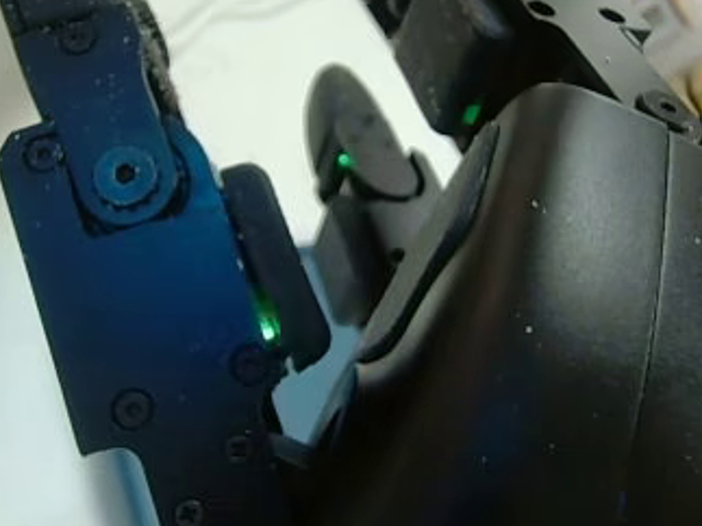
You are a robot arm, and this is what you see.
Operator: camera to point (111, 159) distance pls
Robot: The depth is 68 mm.
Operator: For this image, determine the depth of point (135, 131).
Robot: Estimated at 68 mm.
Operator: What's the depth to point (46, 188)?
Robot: Roughly 68 mm.
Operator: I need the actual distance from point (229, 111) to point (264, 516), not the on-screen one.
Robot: About 340 mm, straight-line.
